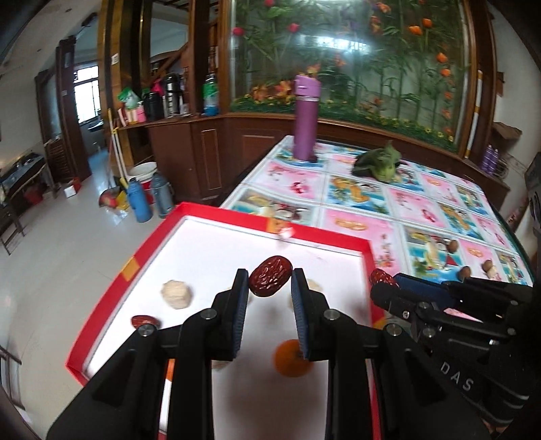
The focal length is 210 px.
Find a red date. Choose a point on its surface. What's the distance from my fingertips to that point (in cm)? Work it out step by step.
Where the fingertips would meet: pixel (267, 277), depth ~ 13.1 cm
Red date: pixel (267, 278), depth ~ 11.3 cm
Forward = object depth - fingertip depth = 11.3 - 13.1 = -1.8 cm
Right of the fingertips ~ 0.0 cm
Down from the fingertips ~ -0.4 cm
Distance = sqrt(forward**2 + right**2 + down**2) = sqrt((-1.8)**2 + 0.0**2 + (-0.4)**2) = 1.8 cm
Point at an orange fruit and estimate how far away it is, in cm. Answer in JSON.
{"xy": [290, 363], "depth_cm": 12.8}
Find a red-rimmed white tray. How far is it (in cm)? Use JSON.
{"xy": [200, 246], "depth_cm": 24.9}
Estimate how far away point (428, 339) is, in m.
0.060
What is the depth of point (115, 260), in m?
1.145
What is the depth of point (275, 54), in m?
1.022
